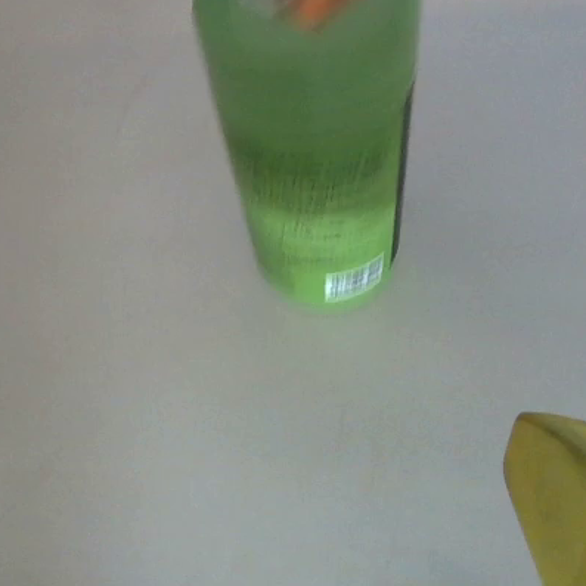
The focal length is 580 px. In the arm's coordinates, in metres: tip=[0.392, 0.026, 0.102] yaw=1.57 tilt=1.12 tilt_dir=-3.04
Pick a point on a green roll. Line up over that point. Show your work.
Green roll: pixel (321, 115)
Going straight down, the gripper lands at: (279, 530)
Offset right in the image ≈ 0.022 m
Offset up in the image ≈ 0.064 m
Image right, in the arm's axes = (cos(yaw), sin(yaw)) = (cos(1.57), sin(1.57)) = (0.001, 1.000)
Image up, in the arm's axes = (-sin(yaw), cos(yaw)) = (-1.000, 0.001)
Move = offset right × image right + offset up × image up = 0.022 × (0.001, 1.000) + 0.064 × (-1.000, 0.001) = (-0.064, 0.022) m
Target = tip + move = (0.392, 0.026) + (-0.064, 0.022) = (0.328, 0.048) m
Distance to move = √((-0.064)² + 0.022²) = 0.068 m
Already lined up (within 0.02 m)? 0.068 ≥ 0.02, so no
